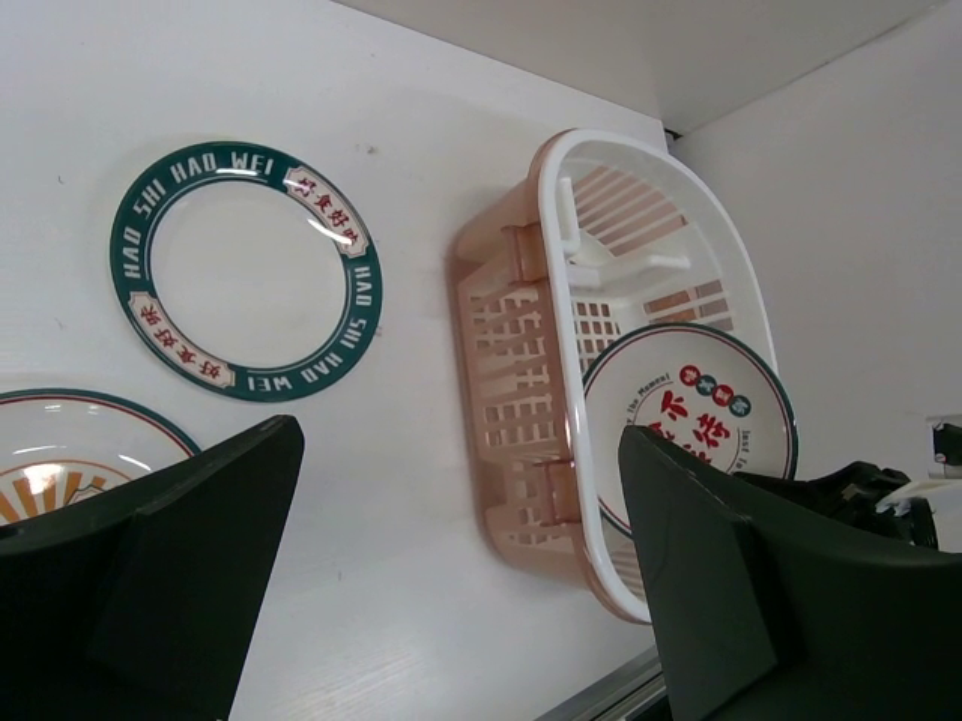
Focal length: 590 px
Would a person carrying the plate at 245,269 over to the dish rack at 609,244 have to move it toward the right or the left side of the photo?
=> right
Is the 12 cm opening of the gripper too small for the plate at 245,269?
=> yes
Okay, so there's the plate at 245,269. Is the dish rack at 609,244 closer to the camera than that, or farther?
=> farther
